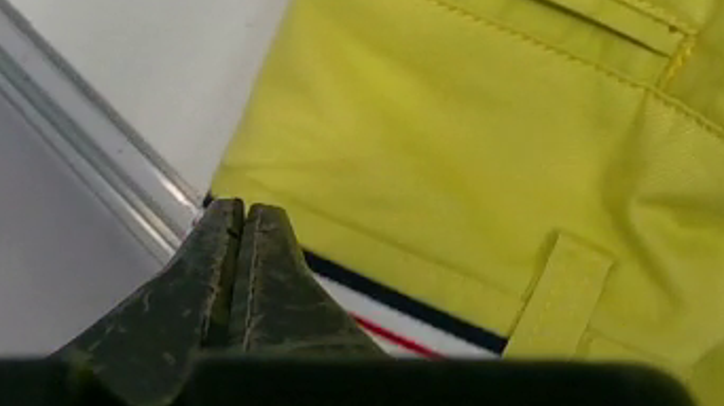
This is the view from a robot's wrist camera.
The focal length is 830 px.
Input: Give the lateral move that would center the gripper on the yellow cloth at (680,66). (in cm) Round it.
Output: 9 cm to the right
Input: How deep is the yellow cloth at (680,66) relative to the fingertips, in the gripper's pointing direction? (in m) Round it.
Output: about 0.04 m
